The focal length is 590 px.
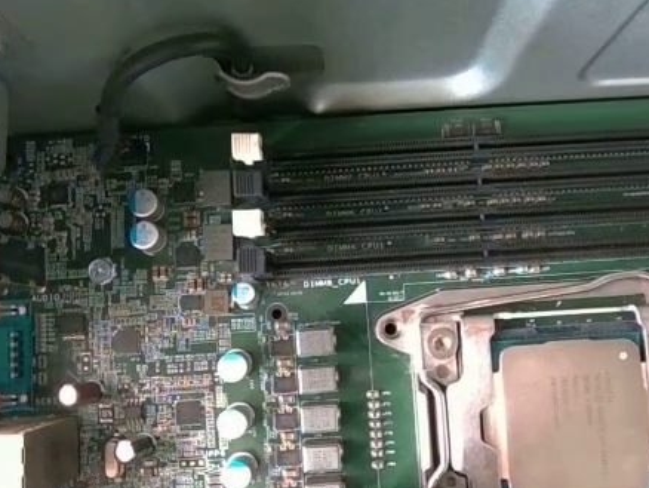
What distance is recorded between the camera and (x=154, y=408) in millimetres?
165

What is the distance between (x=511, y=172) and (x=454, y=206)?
0.064 feet

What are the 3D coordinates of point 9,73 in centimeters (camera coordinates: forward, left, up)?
(14.2, 7.3, 4.0)

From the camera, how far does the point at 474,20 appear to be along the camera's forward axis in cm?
13.7

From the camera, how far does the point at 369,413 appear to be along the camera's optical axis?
0.531 feet

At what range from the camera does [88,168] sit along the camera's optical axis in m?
0.176

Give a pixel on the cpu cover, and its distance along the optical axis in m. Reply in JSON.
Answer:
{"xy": [446, 420], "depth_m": 0.155}

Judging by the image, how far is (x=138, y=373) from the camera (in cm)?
16.6

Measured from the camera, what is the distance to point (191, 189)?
174 millimetres

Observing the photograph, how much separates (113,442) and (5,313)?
4.8cm

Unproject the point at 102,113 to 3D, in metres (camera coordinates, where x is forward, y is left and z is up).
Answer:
(0.145, 0.053, 0.031)

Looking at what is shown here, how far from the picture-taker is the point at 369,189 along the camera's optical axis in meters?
0.169

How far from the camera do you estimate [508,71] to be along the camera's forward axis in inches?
6.21

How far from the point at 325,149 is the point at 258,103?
2.3 cm

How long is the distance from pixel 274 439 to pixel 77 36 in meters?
0.111

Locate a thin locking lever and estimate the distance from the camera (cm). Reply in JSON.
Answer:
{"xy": [550, 292], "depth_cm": 16.0}
